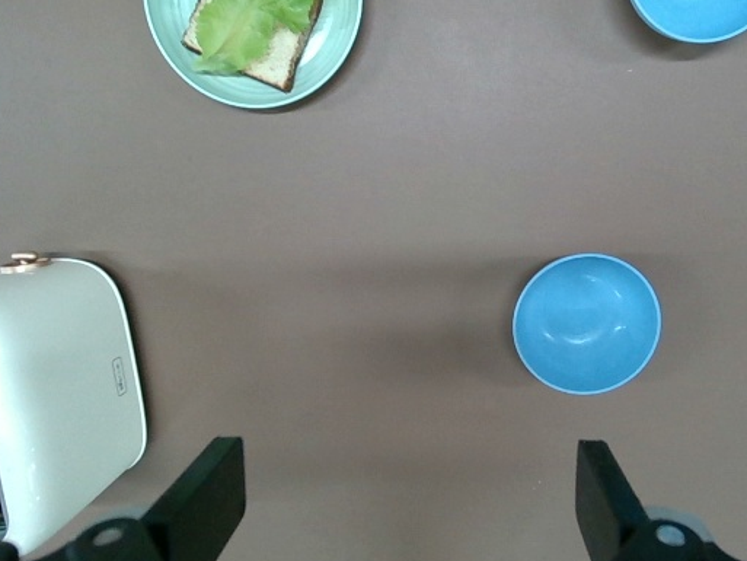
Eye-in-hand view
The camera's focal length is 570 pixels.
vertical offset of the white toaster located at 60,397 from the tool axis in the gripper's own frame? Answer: 96 mm down
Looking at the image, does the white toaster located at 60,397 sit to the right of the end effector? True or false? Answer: false
